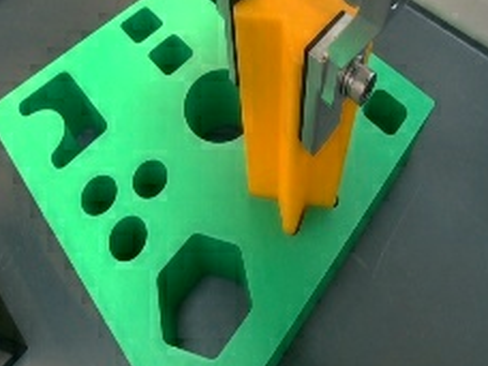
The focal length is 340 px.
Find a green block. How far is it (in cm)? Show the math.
Pixel: (125, 142)
Edge pixels: (23, 83), (327, 280)
Apparent size = sqrt((327 - 23)^2 + (280 - 83)^2) = 362 px
Actual size ≈ 24.9 cm
Depth = focal length * actual size / apparent size = 340 * 24.9 / 362 = 23.4 cm
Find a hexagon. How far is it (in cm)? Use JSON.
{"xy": [204, 292], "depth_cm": 23.6}
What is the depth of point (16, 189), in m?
0.27
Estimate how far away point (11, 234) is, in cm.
25.5
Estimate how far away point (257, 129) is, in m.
0.16
